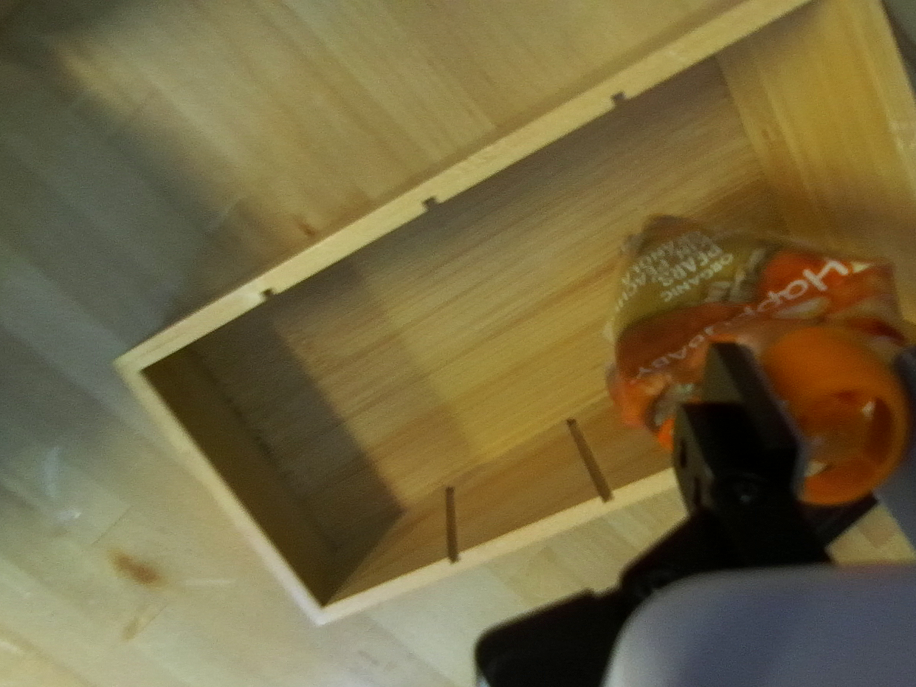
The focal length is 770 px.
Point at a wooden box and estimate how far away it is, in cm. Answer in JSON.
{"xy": [372, 394], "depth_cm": 32.6}
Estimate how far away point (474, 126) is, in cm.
30.6
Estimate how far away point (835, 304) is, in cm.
19.1
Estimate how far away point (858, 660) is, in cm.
7.9
